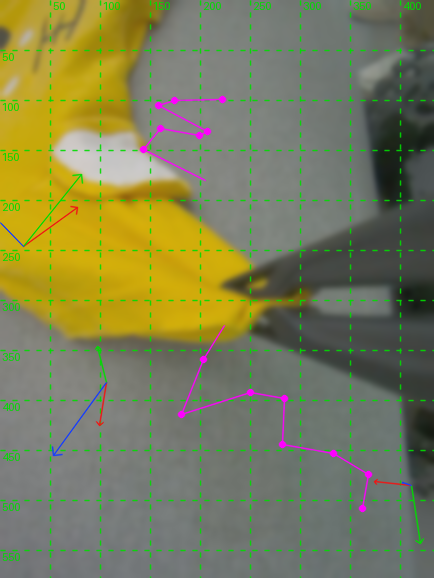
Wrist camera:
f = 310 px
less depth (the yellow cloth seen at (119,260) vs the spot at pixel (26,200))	the yellow cloth seen at (119,260)
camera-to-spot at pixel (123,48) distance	0.23 m
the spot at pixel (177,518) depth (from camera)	0.13 m
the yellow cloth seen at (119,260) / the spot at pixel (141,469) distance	0.10 m
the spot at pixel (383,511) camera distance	0.13 m
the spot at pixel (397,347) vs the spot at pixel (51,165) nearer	the spot at pixel (397,347)
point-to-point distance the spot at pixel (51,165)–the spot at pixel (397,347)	0.20 m
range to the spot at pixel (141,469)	0.13 m
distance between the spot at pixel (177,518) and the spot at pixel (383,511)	0.09 m
